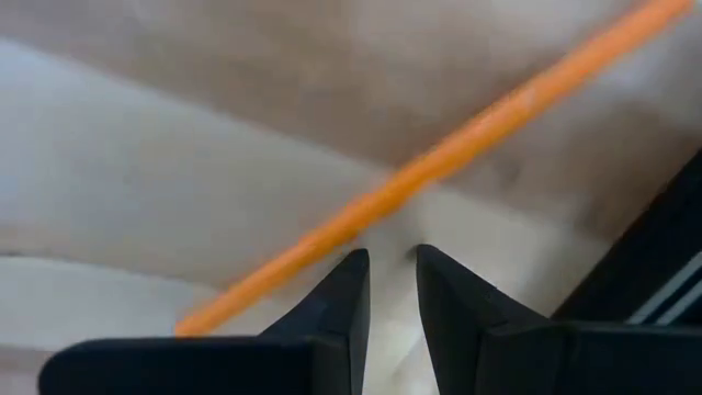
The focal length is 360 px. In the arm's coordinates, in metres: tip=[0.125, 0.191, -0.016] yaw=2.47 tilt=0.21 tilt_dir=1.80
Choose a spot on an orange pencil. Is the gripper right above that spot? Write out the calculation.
Orange pencil: at (439, 165)
Where the gripper would land: (391, 257)
Offset right in the image ~ 0.012 m
Offset up in the image ~ 0.030 m
Image right, in the arm's axes = (cos(yaw), sin(yaw)) = (cos(2.47), sin(2.47)) = (-0.783, 0.622)
Image up, in the arm's axes = (-sin(yaw), cos(yaw)) = (-0.622, -0.783)
Move = offset right * image right + offset up * image up = 0.012 * (-0.783, 0.622) + 0.030 * (-0.622, -0.783) = (-0.028, -0.016) m
Goal = tip + move = (0.125, 0.191) + (-0.028, -0.016) = (0.097, 0.175) m
Distance to move = sqrt((-0.028)**2 + (-0.016)**2) = 0.032 m
Lined up (within 0.02 m)? 0.032 >= 0.02, so no
